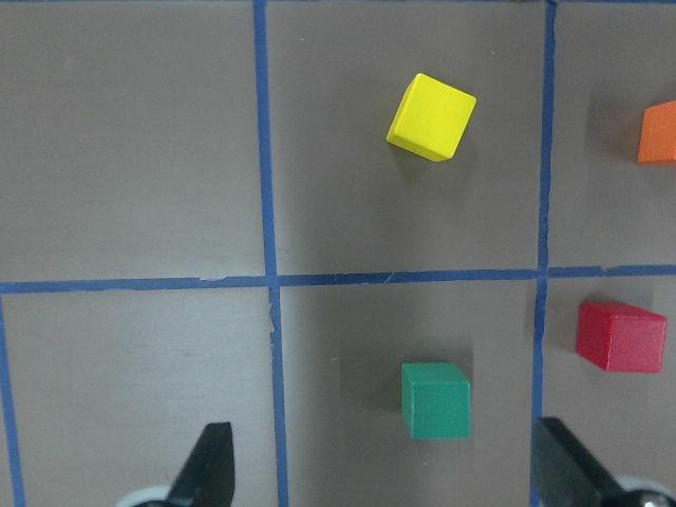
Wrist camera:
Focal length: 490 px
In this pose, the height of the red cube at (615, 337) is 5.0 cm.
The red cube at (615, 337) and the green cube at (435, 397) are 15.6 cm apart.
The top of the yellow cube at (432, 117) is 5.2 cm above the table.
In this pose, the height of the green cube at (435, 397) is 5.1 cm.
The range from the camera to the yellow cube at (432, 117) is 36.9 cm.
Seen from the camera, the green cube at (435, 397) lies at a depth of 39.8 cm.
